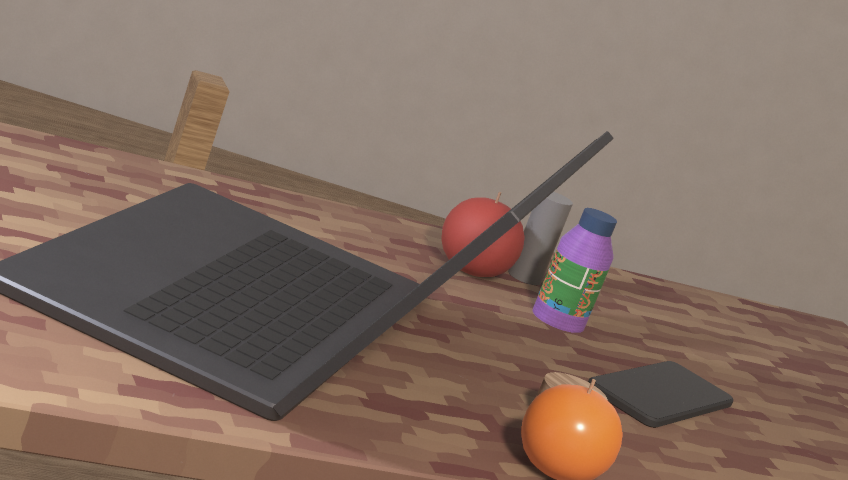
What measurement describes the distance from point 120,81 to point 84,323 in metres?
3.451

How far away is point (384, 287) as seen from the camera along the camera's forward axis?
1.265m

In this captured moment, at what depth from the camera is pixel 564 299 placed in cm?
135.0

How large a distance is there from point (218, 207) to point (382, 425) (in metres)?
0.325

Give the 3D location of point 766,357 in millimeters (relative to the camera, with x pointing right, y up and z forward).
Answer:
(320, -110, 1486)

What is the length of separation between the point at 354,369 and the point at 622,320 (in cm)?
38.8

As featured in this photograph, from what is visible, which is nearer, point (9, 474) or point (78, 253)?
point (78, 253)

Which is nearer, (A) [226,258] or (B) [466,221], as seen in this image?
(A) [226,258]

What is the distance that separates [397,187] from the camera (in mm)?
4552

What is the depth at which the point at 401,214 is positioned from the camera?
14.711 ft

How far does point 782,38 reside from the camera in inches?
176.79

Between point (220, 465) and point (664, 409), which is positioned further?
point (664, 409)

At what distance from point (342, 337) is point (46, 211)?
0.252 meters

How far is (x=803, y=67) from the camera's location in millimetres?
4524

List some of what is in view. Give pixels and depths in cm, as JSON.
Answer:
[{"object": "cylinder", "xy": [541, 238], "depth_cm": 142.9}, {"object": "phone", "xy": [661, 393], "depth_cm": 127.3}]

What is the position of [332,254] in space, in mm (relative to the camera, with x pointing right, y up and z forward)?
(-75, -12, 1298)

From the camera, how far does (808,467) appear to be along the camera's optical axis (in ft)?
4.126

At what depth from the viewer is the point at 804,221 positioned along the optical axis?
15.373 feet
